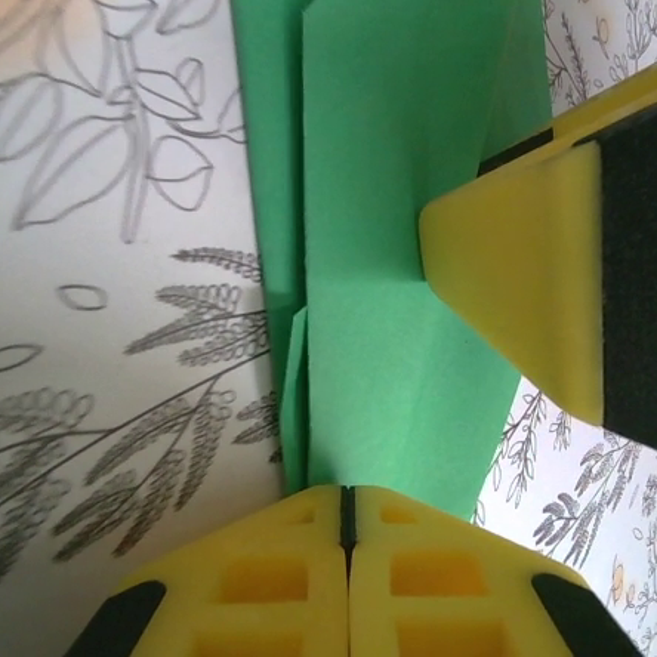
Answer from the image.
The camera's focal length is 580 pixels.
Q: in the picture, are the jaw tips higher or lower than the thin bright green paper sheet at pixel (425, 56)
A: lower
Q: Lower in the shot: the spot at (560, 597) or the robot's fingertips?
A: the spot at (560, 597)
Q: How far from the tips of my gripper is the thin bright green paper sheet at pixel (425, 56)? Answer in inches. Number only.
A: 3.1
